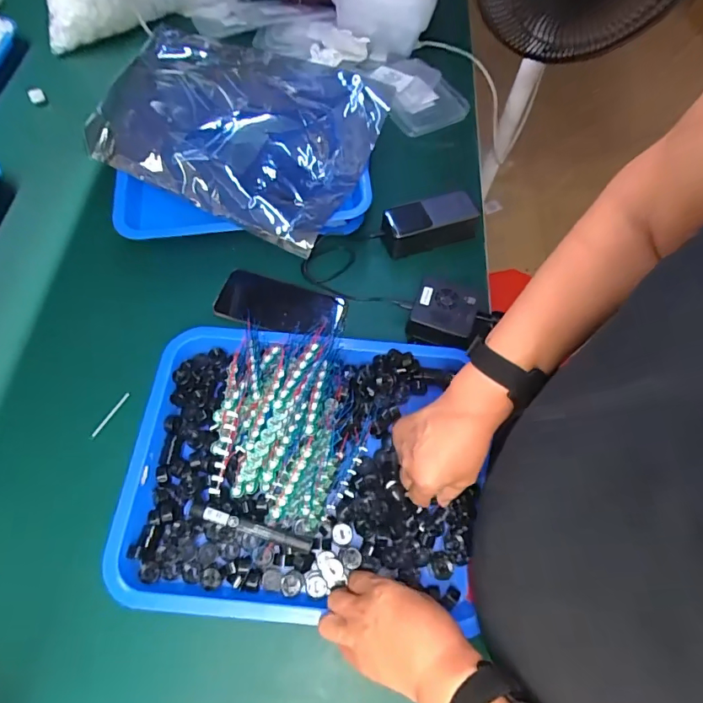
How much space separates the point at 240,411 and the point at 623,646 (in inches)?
15.43

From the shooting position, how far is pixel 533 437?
29.9 centimetres

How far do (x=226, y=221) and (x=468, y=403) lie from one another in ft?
1.231

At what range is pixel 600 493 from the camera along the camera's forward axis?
223mm

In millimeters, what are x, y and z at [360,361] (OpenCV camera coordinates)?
(11, 12, 569)

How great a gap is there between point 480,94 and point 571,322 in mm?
748

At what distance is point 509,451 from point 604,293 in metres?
0.145

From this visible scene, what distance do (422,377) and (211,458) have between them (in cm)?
25.8

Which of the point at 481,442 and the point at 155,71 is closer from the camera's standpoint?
the point at 481,442

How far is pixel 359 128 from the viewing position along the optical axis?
62.1 cm

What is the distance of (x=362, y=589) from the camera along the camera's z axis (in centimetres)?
41.0

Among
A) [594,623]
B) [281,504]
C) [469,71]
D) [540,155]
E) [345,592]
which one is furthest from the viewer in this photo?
[540,155]

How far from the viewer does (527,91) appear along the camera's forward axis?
900 millimetres

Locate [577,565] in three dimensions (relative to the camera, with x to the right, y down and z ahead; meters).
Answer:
(0.116, 0.109, 0.239)

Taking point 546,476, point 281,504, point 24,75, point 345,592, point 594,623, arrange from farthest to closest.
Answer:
point 24,75 → point 281,504 → point 345,592 → point 546,476 → point 594,623

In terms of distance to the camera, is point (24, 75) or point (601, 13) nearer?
point (601, 13)

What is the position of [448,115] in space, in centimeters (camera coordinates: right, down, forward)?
(15.8, -38.7, 76.9)

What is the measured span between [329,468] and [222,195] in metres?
0.359

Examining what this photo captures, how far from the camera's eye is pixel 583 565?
0.768 ft

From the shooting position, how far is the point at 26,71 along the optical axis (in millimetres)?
722

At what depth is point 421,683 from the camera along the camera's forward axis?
34.3 centimetres

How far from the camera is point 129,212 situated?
1.918ft

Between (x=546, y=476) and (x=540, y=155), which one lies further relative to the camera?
(x=540, y=155)
